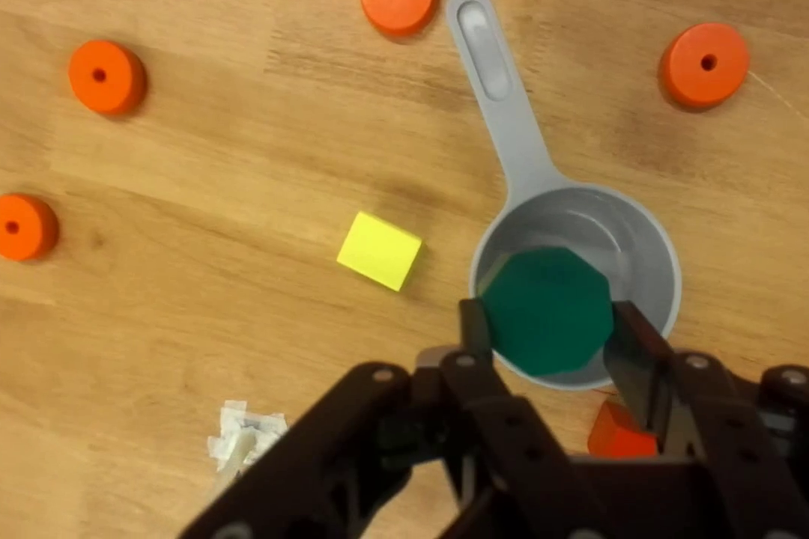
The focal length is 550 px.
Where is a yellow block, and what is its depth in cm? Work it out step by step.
Pixel: (379, 250)
Endpoints: (346, 234), (411, 267)
Apparent size = √((411 - 346)² + (267 - 234)²) = 73 px
True size ≈ 3.5 cm
Depth = focal length · true size / apparent size = 550 · 3.5 / 73 = 26.4 cm
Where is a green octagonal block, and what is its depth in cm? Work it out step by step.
Pixel: (545, 292)
Endpoints: (495, 273), (598, 349)
Apparent size = √((598 - 495)² + (349 - 273)²) = 128 px
True size ≈ 3.7 cm
Depth = focal length · true size / apparent size = 550 · 3.7 / 128 = 15.9 cm
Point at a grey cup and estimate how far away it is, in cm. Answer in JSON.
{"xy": [669, 246], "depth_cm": 21.5}
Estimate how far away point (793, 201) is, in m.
0.267
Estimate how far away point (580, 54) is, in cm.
26.6
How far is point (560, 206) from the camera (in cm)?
26.4
